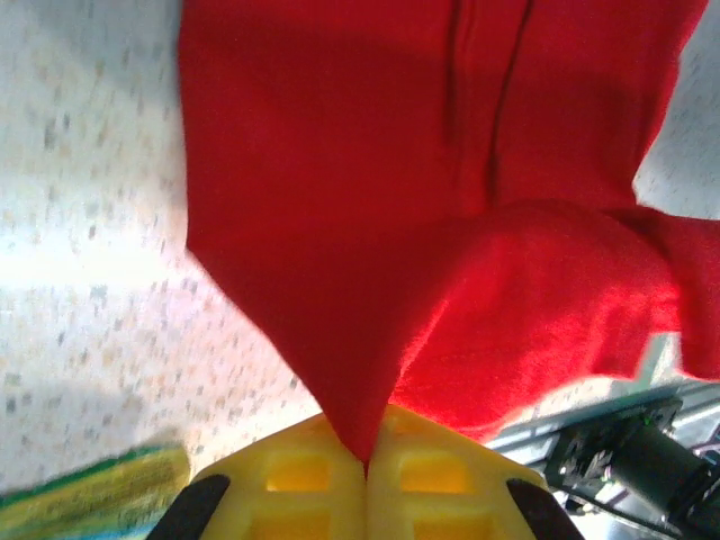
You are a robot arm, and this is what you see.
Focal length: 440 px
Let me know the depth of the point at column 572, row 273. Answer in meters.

0.144m

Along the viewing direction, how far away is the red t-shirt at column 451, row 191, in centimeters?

18.6cm

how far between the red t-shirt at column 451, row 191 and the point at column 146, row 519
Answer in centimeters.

17.5cm

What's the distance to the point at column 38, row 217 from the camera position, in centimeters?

12.4cm

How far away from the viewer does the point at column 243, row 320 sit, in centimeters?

17.0cm

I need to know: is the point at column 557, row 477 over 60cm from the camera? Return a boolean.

False

